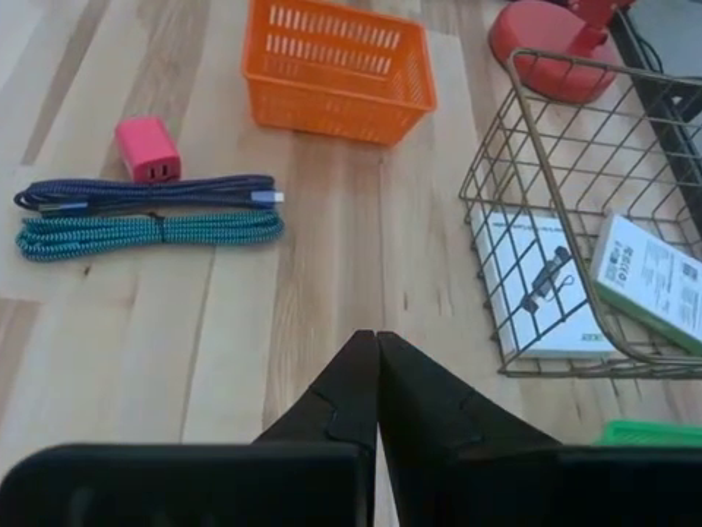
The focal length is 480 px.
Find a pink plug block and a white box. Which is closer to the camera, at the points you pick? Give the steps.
Pink plug block: at (142, 138), depth ≈ 32.4 cm
White box: at (655, 283), depth ≈ 38.5 cm
Comparison: 32.4 < 38.5
Closer to the camera: pink plug block
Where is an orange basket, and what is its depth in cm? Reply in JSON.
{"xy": [337, 59], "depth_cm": 44.6}
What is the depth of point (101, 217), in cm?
31.7
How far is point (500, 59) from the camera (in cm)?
52.2
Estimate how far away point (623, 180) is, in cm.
46.8
